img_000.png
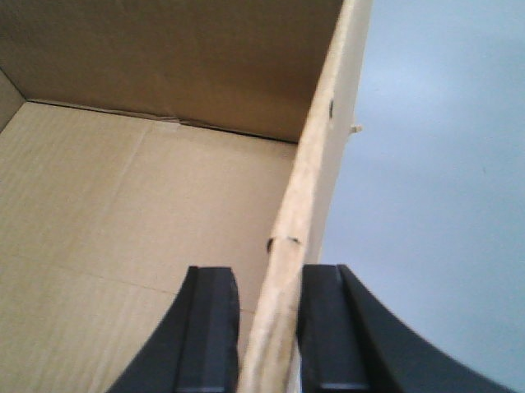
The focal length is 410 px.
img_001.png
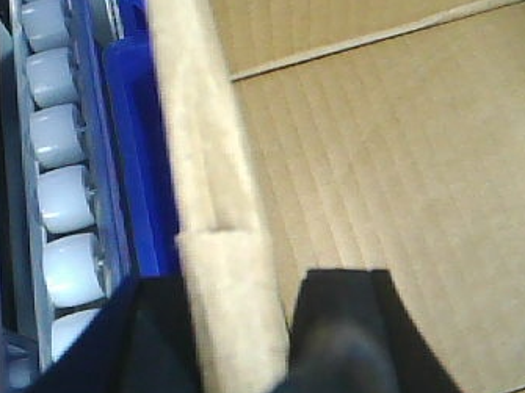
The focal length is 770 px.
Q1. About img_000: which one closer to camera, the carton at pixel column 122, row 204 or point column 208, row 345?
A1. point column 208, row 345

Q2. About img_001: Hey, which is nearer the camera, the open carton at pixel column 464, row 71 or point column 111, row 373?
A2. point column 111, row 373

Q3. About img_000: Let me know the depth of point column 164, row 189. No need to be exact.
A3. about 33 cm

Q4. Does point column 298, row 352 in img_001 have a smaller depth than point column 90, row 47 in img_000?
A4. yep

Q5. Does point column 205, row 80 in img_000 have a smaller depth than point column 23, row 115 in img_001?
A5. yep

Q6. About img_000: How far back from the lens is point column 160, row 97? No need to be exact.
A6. about 33 cm

